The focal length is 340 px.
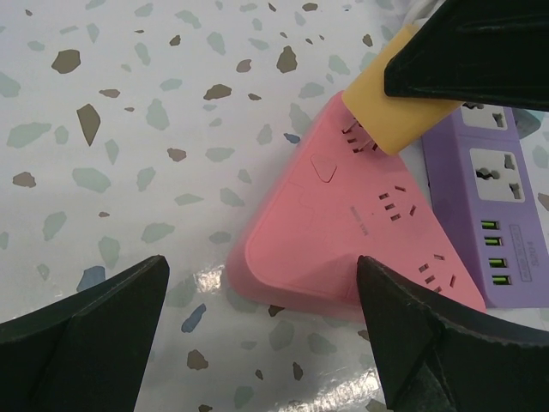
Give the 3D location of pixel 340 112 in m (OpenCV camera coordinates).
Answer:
(0.035, -0.055, 0.191)

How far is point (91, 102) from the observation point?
0.640ft

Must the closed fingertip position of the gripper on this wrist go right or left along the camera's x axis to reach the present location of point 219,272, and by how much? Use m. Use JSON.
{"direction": "left", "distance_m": 0.025}

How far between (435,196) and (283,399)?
0.507ft

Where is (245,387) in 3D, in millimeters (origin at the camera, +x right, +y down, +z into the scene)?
(-17, 89, 165)

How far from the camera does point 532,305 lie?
0.181 m

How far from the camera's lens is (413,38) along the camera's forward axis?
13.0 centimetres

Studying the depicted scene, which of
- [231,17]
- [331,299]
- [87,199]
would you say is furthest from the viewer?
[231,17]

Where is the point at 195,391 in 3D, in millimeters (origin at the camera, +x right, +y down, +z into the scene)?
(-41, 88, 159)

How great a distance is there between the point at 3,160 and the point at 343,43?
0.234 metres

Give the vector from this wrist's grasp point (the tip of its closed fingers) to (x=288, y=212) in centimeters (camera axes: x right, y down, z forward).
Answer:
(1.2, -2.3, 0.6)

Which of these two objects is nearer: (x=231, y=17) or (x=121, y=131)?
(x=121, y=131)

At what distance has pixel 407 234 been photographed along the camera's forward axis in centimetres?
17.5

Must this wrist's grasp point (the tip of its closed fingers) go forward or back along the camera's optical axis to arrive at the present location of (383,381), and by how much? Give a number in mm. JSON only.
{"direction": "back", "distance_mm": 36}

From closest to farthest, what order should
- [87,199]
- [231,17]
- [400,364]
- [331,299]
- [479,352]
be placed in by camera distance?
[479,352] → [400,364] → [331,299] → [87,199] → [231,17]

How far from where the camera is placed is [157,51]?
0.710 feet

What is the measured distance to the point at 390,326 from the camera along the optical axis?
10.5 cm

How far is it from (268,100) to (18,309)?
0.179 m

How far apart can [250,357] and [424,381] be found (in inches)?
4.19

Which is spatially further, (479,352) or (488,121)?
(488,121)

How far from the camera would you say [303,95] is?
0.755ft

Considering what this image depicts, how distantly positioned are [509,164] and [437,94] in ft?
0.367

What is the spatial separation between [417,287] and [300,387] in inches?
3.91

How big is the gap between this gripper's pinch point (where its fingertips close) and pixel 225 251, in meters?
0.042

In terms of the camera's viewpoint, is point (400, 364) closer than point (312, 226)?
Yes

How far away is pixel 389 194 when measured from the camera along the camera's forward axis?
7.10 inches

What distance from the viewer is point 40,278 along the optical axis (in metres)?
0.160
